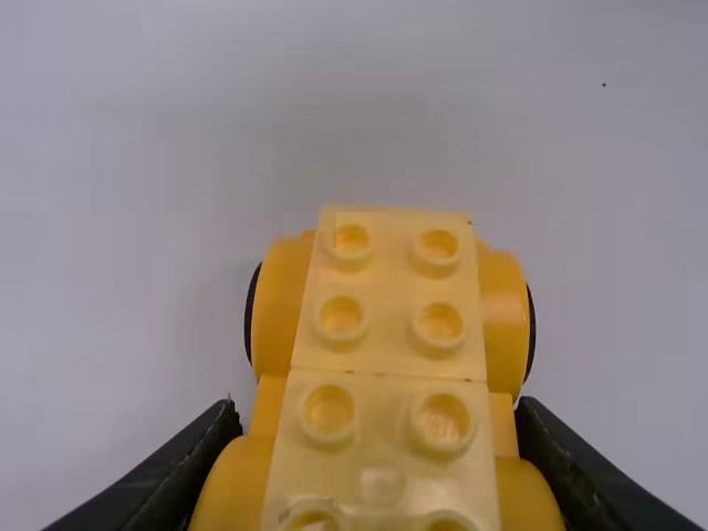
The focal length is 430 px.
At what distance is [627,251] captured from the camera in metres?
0.132

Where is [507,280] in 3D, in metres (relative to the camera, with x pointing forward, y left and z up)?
(0.085, -0.028, -0.002)

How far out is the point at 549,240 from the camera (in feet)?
0.440

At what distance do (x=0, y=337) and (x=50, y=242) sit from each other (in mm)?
33

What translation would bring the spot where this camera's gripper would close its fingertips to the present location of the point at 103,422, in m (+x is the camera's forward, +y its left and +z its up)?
(0.007, 0.062, -0.002)

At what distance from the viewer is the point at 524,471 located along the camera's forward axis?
0.067 metres

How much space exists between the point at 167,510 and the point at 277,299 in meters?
0.037

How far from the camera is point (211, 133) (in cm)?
16.5

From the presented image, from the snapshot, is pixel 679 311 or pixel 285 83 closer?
pixel 679 311

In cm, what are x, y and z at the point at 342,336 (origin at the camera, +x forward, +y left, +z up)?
(6.4, 0.3, -1.0)

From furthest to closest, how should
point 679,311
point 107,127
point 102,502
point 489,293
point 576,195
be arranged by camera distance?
point 107,127
point 576,195
point 679,311
point 489,293
point 102,502

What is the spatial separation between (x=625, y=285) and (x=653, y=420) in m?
0.039

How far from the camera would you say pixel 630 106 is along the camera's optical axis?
0.176 metres

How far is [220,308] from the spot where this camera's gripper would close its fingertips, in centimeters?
5.3

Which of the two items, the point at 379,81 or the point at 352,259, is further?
the point at 379,81

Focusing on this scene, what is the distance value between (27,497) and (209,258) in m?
0.069

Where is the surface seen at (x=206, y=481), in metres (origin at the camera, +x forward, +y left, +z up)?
(0.064, 0.024, -0.032)

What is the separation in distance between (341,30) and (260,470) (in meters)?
0.211

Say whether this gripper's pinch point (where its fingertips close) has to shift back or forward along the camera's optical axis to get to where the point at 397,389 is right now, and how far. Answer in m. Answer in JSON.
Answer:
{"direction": "back", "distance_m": 0.033}

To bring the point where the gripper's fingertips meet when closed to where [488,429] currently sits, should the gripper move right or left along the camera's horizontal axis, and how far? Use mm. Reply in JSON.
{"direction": "right", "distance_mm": 17}

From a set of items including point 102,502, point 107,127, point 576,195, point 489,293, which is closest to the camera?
point 102,502

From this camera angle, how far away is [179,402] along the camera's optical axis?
0.342 feet

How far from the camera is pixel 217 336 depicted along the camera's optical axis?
0.115m

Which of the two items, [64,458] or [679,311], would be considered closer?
[64,458]

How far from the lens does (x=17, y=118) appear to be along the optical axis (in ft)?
0.561

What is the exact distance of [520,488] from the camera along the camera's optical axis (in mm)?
64

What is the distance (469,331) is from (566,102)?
0.496 feet
